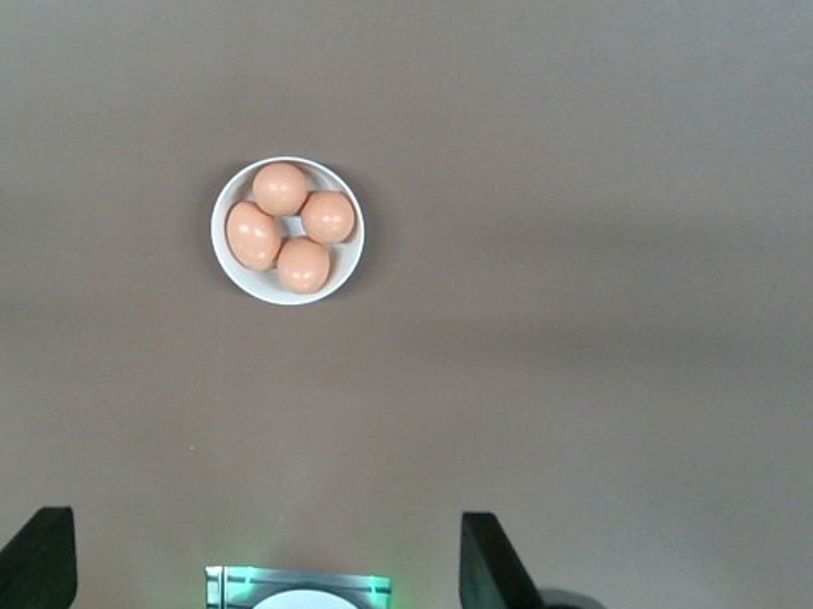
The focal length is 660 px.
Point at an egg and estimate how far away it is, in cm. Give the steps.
Pixel: (254, 237)
Edge pixels: (228, 219), (276, 254)
Size in the image = sqrt((276 - 228)^2 + (254 - 219)^2) = 59 px
Actual size ≈ 4.7 cm
Distance = focal length * actual size / size in the image = 660 * 4.7 / 59 = 52.6 cm
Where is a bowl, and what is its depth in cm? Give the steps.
Pixel: (262, 284)
Edge pixels: (211, 231), (363, 231)
Size in the image = 363 - 211 = 152 px
Actual size ≈ 11.9 cm
Distance = focal length * actual size / size in the image = 660 * 11.9 / 152 = 51.7 cm
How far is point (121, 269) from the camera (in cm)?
58.0
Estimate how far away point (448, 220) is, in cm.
55.2
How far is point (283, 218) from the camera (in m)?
0.537
